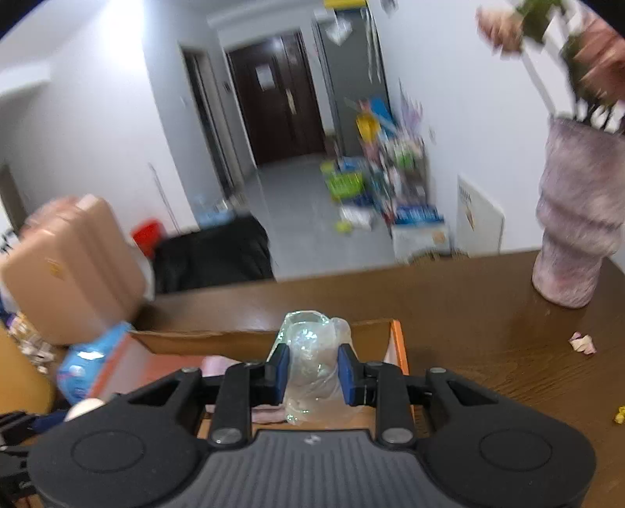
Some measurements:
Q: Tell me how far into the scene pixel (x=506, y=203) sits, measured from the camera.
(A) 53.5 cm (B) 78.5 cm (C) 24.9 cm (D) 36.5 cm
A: B
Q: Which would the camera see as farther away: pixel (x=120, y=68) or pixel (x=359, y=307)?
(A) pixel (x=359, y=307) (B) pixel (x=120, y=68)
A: B
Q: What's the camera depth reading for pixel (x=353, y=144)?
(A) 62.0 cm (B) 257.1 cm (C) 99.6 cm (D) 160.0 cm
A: B
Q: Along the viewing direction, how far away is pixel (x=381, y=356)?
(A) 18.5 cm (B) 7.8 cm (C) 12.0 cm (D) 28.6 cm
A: D
